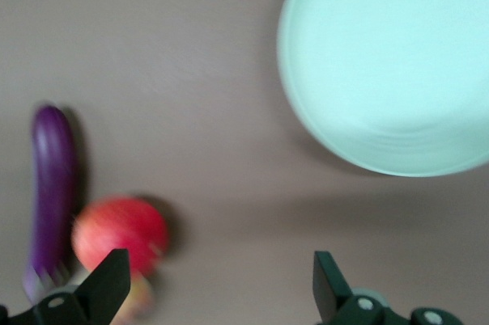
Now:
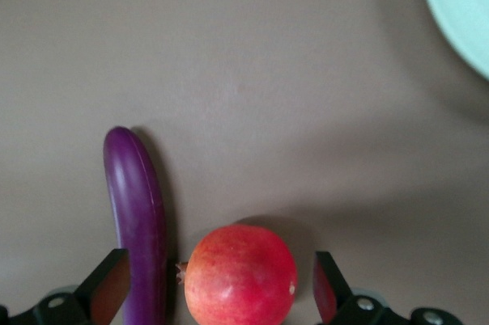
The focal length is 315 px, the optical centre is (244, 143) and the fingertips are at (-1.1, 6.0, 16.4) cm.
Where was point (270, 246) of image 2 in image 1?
[147, 219]
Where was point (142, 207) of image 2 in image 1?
[57, 171]
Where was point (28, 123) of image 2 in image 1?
out of view
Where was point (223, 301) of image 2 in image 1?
[101, 252]
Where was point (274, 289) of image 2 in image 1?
[142, 249]
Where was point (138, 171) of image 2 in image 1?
[57, 143]
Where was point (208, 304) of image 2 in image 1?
[90, 251]
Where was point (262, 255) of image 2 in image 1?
[139, 224]
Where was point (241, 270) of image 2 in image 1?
[120, 232]
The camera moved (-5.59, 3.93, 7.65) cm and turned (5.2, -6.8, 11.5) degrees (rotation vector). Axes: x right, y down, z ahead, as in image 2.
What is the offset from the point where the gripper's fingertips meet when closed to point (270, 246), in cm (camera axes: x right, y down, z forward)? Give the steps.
Match in image 1: (147, 219)
Lens distortion: small
Without the rotation = (147, 219) rotated by (-5.2, 6.8, -11.5) degrees = (204, 262)
Disparity in x = 204 - 270 = -66 px
Pixels from centre = 204 - 244 = -40 px
Depth = (focal length * move right - pixels from centre * move ahead) / disparity = (315 * (-5.59) - (-40) * 7.65) / (-66) = (-1760.85 - (-306)) / (-66) = -1454.85 / (-66) = 22.0 cm
Right of the camera = (x - centre x) * depth / focal length = (270 - 244) * 22.0 / 315 = 1.8 cm
Down from the camera = (y - centre y) * depth / focal length = (246 - 143) * 22.0 / 315 = 7.2 cm
From the fingertips = (right, down, depth) - fingertips = (1.8, 7.2, 22.0) - (-1.1, 6.0, 16.4) = (2.9, 1.2, 5.6) cm
Would the fingertips close on that exact spot? no
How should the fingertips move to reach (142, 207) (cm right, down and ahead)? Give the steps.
Match in image 1: (57, 171)
Lens distortion: small, but the parallax is too slight for a reliable depth
Depth by eye ≈ 24.3 cm
Right of the camera = (x - centre x) * depth / focal length = (142 - 244) * 24.3 / 315 = -7.9 cm
Down from the camera = (y - centre y) * depth / focal length = (207 - 143) * 24.3 / 315 = 4.9 cm
From the fingertips = (right, down, depth) - fingertips = (-7.9, 4.9, 24.3) - (-1.1, 6.0, 16.4) = (-6.8, -1.1, 7.9) cm
Would the fingertips close on that exact spot? no
